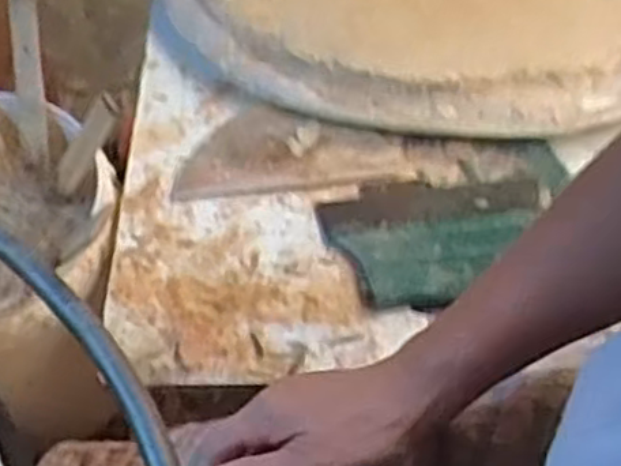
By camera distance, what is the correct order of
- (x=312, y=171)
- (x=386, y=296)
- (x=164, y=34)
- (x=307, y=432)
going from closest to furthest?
(x=307, y=432) < (x=386, y=296) < (x=312, y=171) < (x=164, y=34)

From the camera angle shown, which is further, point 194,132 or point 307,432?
point 194,132

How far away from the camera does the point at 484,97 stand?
874mm

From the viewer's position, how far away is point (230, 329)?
789 millimetres

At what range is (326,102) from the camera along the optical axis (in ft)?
2.955

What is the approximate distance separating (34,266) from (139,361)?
0.163 meters

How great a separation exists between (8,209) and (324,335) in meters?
0.369

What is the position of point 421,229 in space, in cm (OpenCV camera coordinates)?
(9.9, -0.4, 82.8)

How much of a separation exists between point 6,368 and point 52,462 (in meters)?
0.109

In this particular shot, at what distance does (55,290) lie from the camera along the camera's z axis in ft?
2.040

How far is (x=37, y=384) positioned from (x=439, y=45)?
0.511 metres

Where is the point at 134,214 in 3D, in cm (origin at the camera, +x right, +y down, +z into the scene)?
(-16.7, -1.8, 86.8)

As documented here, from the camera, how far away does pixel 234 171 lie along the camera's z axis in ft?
2.903

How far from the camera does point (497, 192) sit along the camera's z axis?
2.805ft

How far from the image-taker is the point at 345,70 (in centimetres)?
90.7

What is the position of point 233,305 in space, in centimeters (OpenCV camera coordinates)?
(-6.7, 6.2, 80.6)

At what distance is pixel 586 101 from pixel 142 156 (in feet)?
1.428

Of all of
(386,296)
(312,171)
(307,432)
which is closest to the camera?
(307,432)

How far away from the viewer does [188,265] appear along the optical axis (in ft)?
2.735

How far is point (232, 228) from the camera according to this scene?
0.853m

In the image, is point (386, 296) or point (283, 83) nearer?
point (386, 296)

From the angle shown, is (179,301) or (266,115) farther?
(266,115)

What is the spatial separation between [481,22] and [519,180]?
0.624 ft
